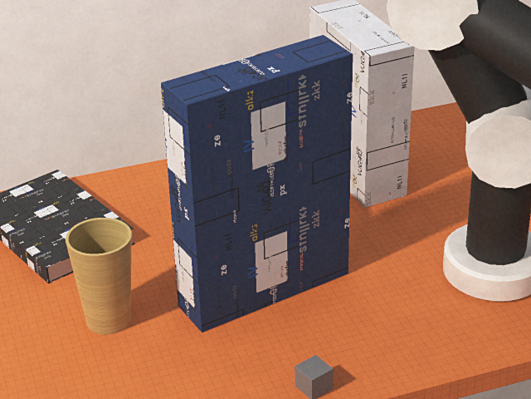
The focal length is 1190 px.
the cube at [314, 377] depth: 1.17 m
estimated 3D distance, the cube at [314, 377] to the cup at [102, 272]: 0.24 m
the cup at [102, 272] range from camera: 1.22 m
